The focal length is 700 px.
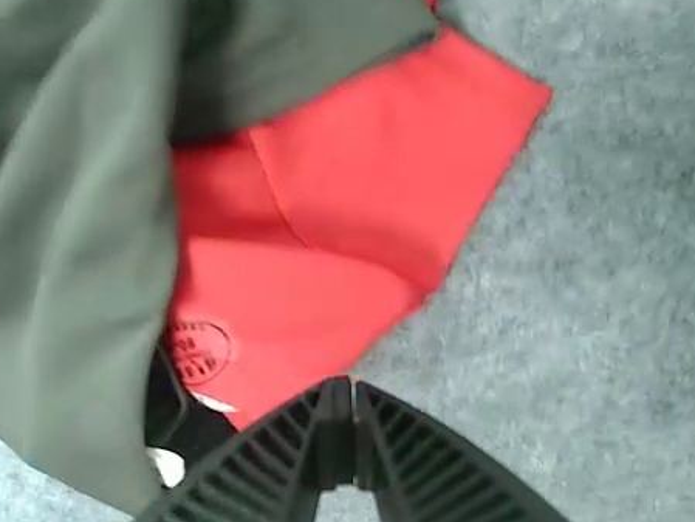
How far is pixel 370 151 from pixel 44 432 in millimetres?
141

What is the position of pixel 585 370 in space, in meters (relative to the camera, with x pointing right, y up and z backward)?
(0.089, -0.041, -0.255)

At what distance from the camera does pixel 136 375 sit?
0.22 metres

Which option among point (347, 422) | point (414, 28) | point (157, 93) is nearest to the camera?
point (347, 422)

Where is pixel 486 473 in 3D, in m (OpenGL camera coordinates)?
(0.020, -0.030, -0.099)

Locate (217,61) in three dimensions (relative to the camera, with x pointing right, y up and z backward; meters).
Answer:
(-0.043, 0.066, -0.236)

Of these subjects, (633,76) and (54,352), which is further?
(633,76)

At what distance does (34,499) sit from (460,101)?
0.781 feet

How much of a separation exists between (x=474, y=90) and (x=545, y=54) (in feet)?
0.10

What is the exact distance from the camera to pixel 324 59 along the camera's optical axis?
0.24m

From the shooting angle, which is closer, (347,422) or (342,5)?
(347,422)

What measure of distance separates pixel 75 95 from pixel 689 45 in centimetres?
20.8

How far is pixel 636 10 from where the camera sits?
0.25m

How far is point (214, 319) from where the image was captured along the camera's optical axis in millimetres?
222

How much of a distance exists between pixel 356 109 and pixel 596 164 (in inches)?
3.55

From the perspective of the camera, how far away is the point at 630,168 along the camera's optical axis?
250 millimetres

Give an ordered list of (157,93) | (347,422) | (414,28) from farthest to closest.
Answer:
1. (414,28)
2. (157,93)
3. (347,422)

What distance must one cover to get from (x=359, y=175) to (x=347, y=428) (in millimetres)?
144

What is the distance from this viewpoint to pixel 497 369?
0.26 meters

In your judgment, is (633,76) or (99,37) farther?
(633,76)

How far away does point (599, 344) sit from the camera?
0.25 metres

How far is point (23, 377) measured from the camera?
0.23 metres

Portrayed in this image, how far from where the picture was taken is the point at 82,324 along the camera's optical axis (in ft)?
0.72
